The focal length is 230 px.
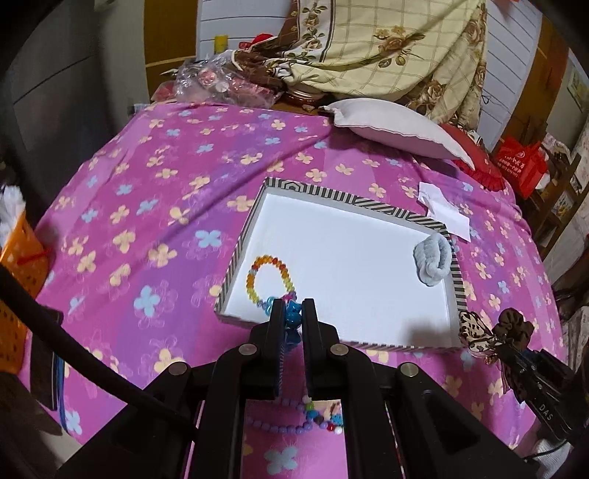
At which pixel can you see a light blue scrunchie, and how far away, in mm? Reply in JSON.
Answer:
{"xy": [432, 264], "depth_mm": 290}

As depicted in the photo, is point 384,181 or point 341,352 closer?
point 341,352

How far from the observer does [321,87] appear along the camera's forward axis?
2.154ft

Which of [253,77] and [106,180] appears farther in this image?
[253,77]

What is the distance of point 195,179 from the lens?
38.0 centimetres

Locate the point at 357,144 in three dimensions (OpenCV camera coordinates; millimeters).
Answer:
(164, -267, 533)

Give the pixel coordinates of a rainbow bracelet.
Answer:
[268, 280]

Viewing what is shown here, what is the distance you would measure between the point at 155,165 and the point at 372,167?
48.7 centimetres

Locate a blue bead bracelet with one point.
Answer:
(292, 321)

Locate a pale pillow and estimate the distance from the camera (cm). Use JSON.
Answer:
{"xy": [397, 127], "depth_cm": 43.9}

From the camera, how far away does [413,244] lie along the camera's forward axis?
354 millimetres

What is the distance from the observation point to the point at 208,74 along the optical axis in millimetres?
635

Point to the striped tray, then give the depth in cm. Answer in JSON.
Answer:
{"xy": [353, 201], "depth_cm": 35.6}

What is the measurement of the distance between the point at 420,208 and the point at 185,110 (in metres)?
0.72

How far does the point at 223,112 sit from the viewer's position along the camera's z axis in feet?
1.90

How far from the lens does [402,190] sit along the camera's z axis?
451 millimetres

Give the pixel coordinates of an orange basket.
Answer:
(21, 278)

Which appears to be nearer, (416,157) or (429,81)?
(416,157)

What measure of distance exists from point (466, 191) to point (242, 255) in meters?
0.60

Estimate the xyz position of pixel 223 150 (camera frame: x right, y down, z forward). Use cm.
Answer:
(-15.7, -21.2, 44.8)

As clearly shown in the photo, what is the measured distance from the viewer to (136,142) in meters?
0.43

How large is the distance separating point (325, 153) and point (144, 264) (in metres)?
0.43

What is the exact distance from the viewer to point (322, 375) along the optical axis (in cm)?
6.4
